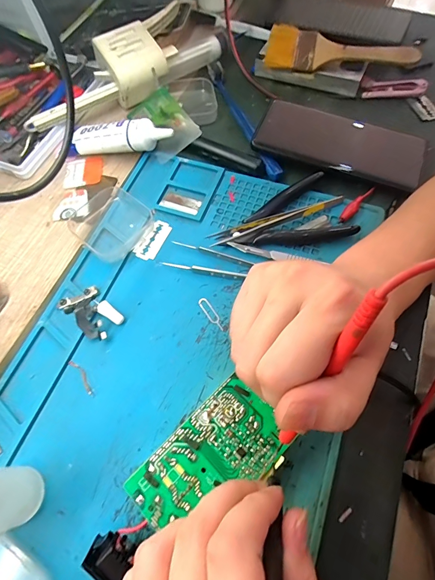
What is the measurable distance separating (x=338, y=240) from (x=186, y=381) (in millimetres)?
178

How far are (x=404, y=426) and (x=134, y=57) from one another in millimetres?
426

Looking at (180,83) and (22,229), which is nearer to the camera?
(22,229)

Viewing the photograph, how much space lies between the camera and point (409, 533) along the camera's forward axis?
378 mm

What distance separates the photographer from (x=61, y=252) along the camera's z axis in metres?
0.312

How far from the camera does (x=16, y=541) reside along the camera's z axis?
0.686ft

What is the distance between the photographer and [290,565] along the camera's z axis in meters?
0.140

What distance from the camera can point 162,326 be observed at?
0.274m

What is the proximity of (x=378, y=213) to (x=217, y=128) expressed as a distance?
19.3cm

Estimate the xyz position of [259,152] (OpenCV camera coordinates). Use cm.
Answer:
(4.3, -13.9, 33.9)

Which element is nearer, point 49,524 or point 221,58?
point 49,524

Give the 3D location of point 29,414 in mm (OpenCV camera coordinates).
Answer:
(-138, 91, 246)

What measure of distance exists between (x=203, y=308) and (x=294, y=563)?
17.5 centimetres

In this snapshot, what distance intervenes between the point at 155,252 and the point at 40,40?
0.338m

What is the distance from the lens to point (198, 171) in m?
0.340

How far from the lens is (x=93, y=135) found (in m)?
0.346

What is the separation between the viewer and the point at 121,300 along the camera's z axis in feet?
0.928

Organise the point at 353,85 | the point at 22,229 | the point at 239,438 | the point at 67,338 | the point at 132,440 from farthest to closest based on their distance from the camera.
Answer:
the point at 353,85, the point at 22,229, the point at 67,338, the point at 132,440, the point at 239,438

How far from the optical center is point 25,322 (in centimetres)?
28.5

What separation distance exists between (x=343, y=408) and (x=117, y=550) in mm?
154

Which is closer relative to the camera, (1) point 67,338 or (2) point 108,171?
(1) point 67,338

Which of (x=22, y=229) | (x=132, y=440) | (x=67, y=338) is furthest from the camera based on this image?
(x=22, y=229)

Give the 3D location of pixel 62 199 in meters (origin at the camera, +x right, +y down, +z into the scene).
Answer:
(-0.157, -0.091, 0.339)
